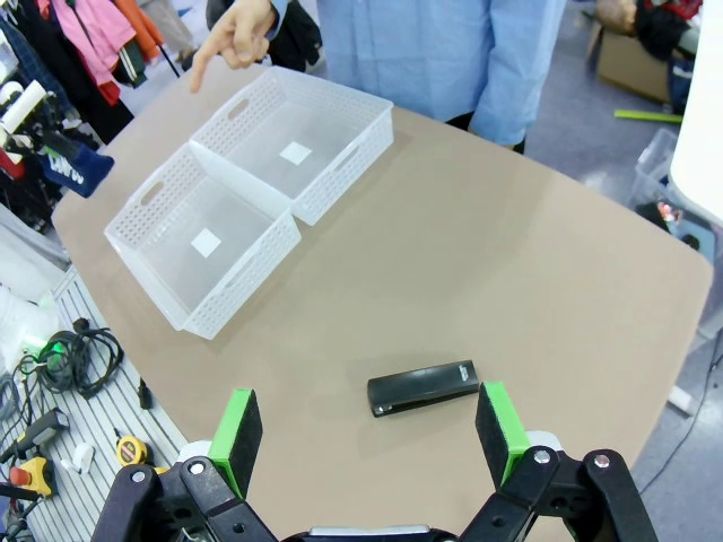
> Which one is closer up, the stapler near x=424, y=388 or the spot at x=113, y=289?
stapler near x=424, y=388
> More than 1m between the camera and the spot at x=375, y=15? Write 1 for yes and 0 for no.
0
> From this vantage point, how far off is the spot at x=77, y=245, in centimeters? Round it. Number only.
72
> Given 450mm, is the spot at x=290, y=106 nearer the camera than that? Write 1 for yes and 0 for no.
0
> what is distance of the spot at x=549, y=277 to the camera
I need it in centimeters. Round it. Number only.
46
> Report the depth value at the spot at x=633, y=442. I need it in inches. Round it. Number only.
14
